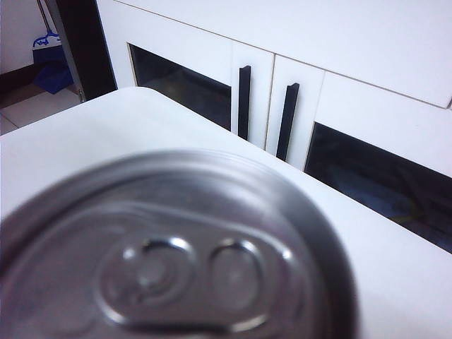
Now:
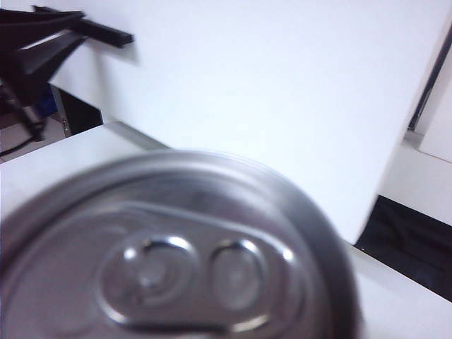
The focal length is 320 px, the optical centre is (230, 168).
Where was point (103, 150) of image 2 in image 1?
[119, 115]
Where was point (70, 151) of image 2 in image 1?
[86, 116]
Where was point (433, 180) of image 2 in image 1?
out of view
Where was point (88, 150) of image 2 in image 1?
[104, 115]
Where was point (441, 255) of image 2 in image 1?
out of view
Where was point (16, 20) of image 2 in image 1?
out of view
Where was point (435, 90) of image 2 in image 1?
out of view
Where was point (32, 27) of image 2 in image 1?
out of view
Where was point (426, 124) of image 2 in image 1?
out of view
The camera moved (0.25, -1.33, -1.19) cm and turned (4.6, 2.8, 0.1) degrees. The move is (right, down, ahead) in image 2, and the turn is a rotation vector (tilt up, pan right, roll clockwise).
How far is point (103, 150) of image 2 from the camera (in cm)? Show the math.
In image 1: (119, 115)
Lens distortion: small
With the camera's turn undone = (119, 115) rotated by (-4.6, -2.8, -0.1) degrees = (102, 141)
Shift in y = 141 - 150 = -9 px, too small to triangulate
Depth ≈ 51.3 cm
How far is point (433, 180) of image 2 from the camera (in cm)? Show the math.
In image 1: out of view, so can't triangulate
Depth ≈ 33.7 cm
